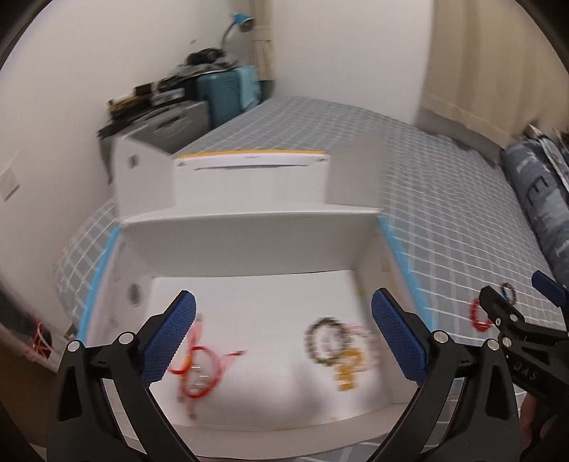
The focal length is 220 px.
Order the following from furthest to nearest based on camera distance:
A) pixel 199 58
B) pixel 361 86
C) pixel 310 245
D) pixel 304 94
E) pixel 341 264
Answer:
pixel 304 94, pixel 361 86, pixel 199 58, pixel 341 264, pixel 310 245

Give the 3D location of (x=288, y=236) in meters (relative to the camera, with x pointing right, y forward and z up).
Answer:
(0.006, 0.265, -0.003)

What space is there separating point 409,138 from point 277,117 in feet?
2.052

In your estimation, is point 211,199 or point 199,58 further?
point 199,58

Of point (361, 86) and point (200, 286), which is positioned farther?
point (361, 86)

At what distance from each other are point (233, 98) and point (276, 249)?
3.048 ft

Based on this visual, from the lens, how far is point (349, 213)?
24.9cm

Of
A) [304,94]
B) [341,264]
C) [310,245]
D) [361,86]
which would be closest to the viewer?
[310,245]

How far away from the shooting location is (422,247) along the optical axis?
38.4 cm

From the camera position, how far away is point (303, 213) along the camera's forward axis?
243mm

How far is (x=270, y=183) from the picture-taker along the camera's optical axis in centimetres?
45.5

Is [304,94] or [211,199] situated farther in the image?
[304,94]

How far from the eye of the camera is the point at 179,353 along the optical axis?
228 mm

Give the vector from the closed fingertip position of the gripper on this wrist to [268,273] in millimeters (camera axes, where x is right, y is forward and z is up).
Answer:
(-21, 189, -24)

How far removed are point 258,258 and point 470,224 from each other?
1.984ft

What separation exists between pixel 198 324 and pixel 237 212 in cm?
16.0

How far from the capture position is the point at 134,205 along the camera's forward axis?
25.4 cm

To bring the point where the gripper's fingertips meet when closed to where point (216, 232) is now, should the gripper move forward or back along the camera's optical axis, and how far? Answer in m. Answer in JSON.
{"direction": "forward", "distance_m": 0.120}

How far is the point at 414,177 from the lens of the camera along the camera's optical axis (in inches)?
24.31

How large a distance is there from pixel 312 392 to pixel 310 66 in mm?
1326

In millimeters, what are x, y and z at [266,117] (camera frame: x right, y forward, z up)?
(-73, 892, 528)

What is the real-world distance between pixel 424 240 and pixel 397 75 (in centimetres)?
93.8

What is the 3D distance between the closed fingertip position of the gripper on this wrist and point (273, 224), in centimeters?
12.8

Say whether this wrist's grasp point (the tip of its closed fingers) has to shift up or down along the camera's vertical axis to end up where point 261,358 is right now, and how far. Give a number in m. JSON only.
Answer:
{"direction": "down", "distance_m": 0.119}

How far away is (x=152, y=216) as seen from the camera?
0.228 meters

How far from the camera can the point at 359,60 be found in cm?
81.2

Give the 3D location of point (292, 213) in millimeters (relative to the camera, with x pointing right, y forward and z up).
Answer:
(11, 242, 22)
